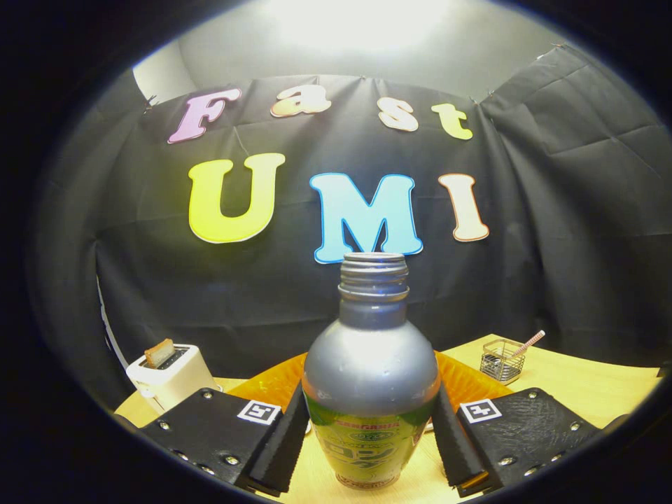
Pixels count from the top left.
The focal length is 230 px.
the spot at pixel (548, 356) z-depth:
33.4 cm
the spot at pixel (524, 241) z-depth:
72.7 cm
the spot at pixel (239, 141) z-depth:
63.7 cm
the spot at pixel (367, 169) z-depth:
67.7 cm
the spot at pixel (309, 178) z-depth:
64.0 cm
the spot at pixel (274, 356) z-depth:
56.6 cm
